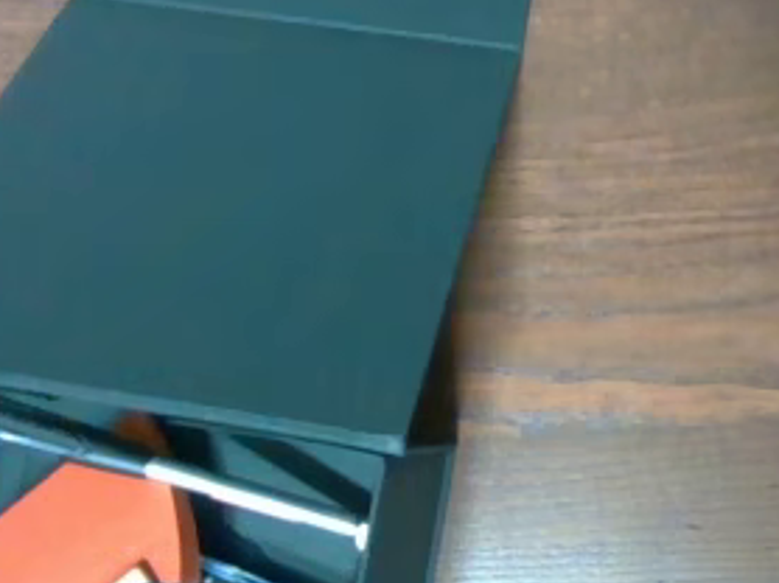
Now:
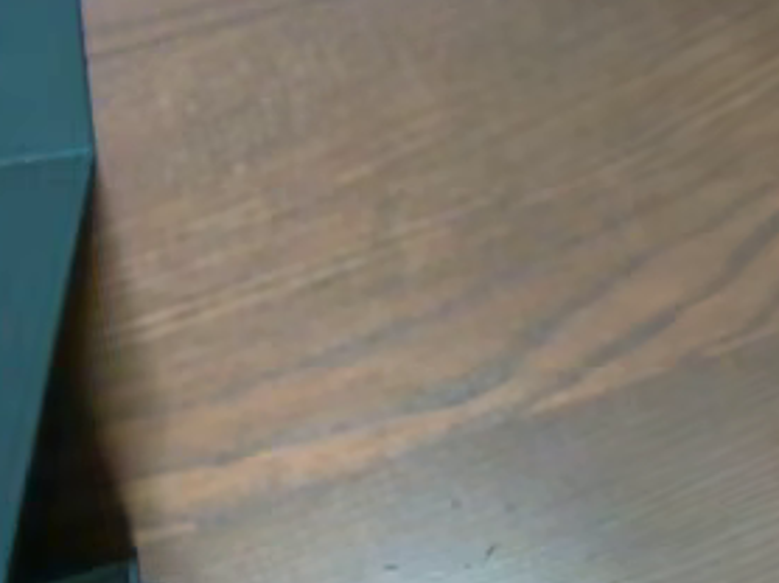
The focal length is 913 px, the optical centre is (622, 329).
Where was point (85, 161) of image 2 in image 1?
[514, 57]
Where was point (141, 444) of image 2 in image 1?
[490, 339]
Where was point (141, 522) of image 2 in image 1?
[469, 413]
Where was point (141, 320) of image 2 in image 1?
[522, 222]
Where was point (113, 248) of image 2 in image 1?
[515, 146]
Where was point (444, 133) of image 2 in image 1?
out of view
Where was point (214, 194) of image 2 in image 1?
[623, 123]
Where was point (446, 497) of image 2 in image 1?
[766, 476]
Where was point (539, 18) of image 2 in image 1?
out of view
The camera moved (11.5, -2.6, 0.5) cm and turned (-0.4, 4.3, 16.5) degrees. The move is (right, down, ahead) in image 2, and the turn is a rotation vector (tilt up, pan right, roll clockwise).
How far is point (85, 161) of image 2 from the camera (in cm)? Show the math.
Same point in image 1: (514, 57)
Lens distortion: small
With the camera's turn undone = (514, 57) rotated by (0.4, -4.3, -16.5) degrees = (369, 99)
Disparity in x = 369 - 85 = 284 px
Pixels from centre = 369 - 622 = -253 px
Depth = (focal length · move right - pixels from centre · move ahead) / disparity = (913 · 11.5 - (-253) · 0.5) / 284 = (10499.5 - (-126.5)) / 284 = 10626 / 284 = 37.4 cm
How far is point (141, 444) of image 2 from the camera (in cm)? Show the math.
Same point in image 1: (490, 339)
Lens distortion: small
With the camera's turn undone = (490, 339) rotated by (0.4, -4.3, -16.5) degrees = (428, 380)
Disparity in x = 428 - 141 = 287 px
Pixels from centre = 428 - 622 = -194 px
Depth = (focal length · move right - pixels from centre · move ahead) / disparity = (913 · 11.5 - (-194) · 0.5) / 287 = (10499.5 - (-97)) / 287 = 10596.5 / 287 = 36.9 cm
